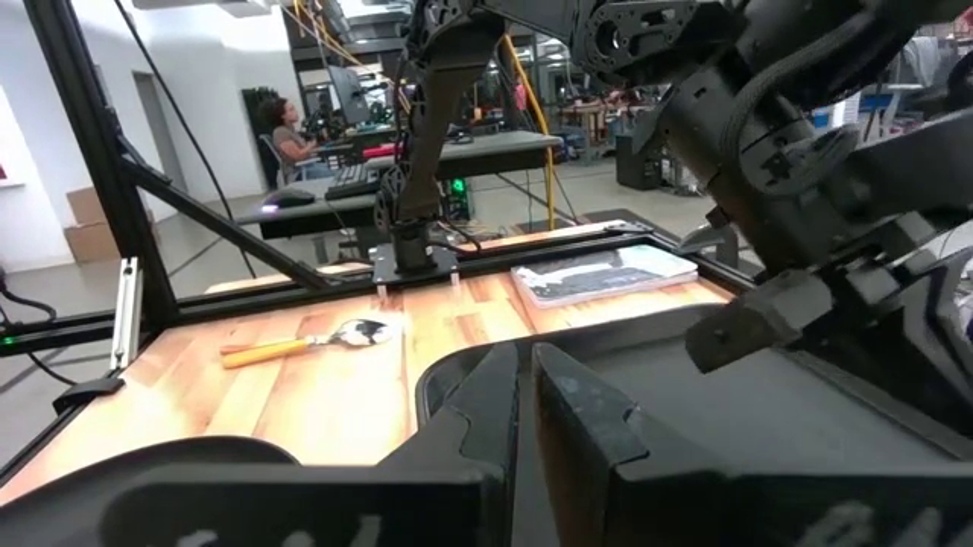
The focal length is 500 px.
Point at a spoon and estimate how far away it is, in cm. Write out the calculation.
Position in the image: (362, 333)
Endpoints: (222, 356), (389, 328)
Size in pixels = √((389 − 222)² + (356 − 328)²) = 169 px
Real size ≈ 19.8 cm
Depth = focal length × real size / size in pixels = 500 × 19.8 / 169 = 58.6 cm
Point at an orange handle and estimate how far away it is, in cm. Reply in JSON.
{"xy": [259, 354], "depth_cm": 56.4}
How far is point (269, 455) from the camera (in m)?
0.347
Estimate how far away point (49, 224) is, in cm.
381.8
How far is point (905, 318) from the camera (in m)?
0.214
